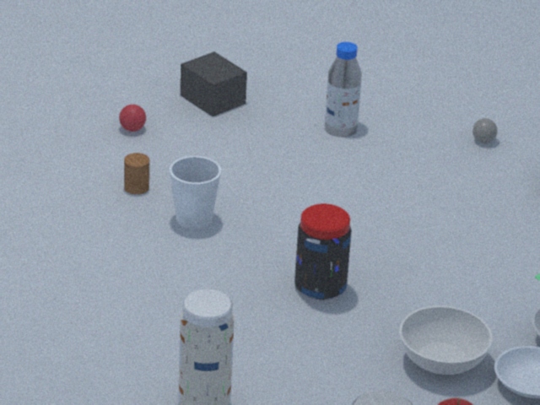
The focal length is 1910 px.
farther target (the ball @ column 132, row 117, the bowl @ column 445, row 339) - the ball
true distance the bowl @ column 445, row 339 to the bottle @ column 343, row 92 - 0.5 metres
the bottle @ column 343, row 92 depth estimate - 2.7 metres
